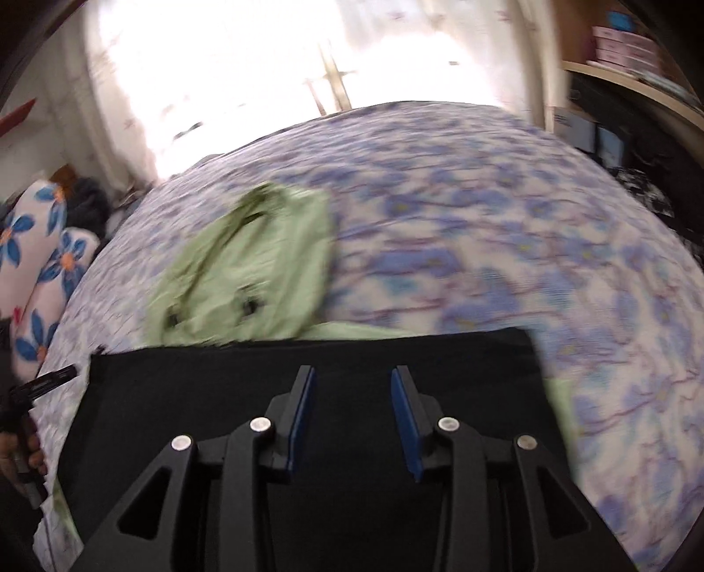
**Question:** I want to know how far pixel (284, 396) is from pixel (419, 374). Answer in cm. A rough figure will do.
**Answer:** 11 centimetres

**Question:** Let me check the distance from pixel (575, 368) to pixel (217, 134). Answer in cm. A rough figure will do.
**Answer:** My estimate is 135 centimetres.

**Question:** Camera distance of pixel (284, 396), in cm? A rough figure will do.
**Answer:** That's 9 centimetres.

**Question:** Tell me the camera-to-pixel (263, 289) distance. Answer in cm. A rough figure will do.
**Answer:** That's 25 centimetres.

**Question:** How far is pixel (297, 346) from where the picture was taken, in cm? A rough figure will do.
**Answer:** Close to 21 centimetres.

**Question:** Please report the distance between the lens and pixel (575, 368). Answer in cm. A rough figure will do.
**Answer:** Depth: 16 centimetres.

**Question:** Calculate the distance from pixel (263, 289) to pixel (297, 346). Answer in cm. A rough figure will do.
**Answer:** They're about 7 centimetres apart.

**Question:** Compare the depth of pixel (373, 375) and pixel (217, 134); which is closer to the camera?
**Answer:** Pixel (373, 375) is nearer the lens.

